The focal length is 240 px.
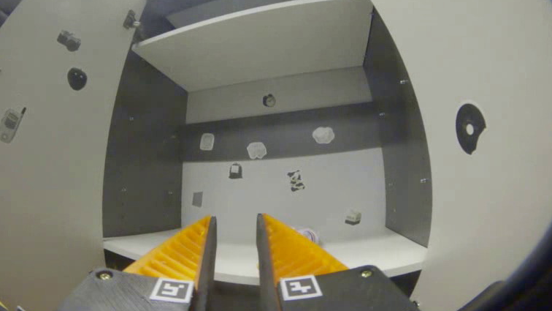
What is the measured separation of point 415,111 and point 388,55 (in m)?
0.129

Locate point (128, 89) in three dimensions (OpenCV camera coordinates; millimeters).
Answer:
(-297, -145, 388)

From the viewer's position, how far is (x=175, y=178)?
0.551 metres

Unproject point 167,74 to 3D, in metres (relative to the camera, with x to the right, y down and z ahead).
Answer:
(-0.272, -0.230, 0.512)

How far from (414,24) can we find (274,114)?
1.372 ft

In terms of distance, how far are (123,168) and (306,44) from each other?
466 mm

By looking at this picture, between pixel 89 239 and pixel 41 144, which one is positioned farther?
pixel 89 239

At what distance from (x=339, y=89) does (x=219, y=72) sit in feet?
0.993

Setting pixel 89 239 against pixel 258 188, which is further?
pixel 258 188

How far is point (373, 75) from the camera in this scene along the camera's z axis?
45.4 centimetres

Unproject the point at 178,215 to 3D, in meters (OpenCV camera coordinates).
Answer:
(-0.240, 0.183, 0.548)

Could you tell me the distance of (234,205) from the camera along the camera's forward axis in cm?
54.2

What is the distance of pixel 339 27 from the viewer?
375 millimetres

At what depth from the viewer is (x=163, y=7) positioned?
0.422m

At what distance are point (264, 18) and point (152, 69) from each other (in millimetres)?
307

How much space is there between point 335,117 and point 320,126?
0.043 metres

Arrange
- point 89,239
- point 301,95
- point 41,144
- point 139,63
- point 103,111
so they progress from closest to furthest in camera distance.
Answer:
point 41,144, point 89,239, point 103,111, point 139,63, point 301,95

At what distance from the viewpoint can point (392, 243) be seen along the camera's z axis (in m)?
0.324

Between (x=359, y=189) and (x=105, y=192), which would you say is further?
(x=359, y=189)

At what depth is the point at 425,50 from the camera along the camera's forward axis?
0.581 feet

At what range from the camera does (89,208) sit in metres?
0.280

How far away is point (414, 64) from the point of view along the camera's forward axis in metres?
0.214

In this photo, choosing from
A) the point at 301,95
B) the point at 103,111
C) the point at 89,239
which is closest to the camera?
the point at 89,239
